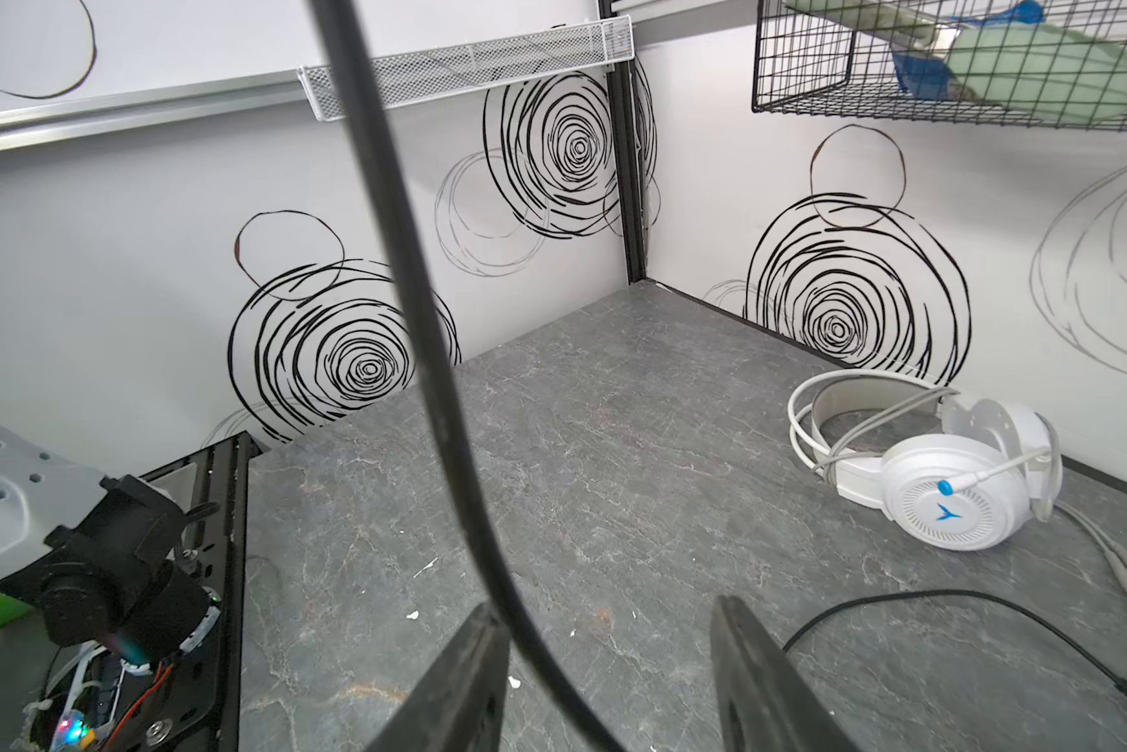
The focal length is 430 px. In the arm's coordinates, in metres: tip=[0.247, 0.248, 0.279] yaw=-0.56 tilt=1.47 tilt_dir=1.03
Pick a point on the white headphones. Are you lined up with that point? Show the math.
White headphones: at (959, 485)
Where the gripper would land if it went straight down: below the picture
Offset right in the picture ≈ 0.227 m
Offset up in the picture ≈ 0.154 m
Picture right, in the arm's axes = (cos(yaw), sin(yaw)) = (cos(-0.56), sin(-0.56)) = (0.847, -0.531)
Picture up, in the arm's axes = (-sin(yaw), cos(yaw)) = (0.531, 0.847)
Move = offset right · picture right + offset up · picture up = 0.227 · (0.847, -0.531) + 0.154 · (0.531, 0.847) = (0.274, 0.010) m
New position = tip + move = (0.247, 0.248) + (0.274, 0.010) = (0.521, 0.258) m
Distance to move = √(0.274² + 0.010²) = 0.274 m
Lined up (within 0.02 m)? 0.274 ≥ 0.02, so no
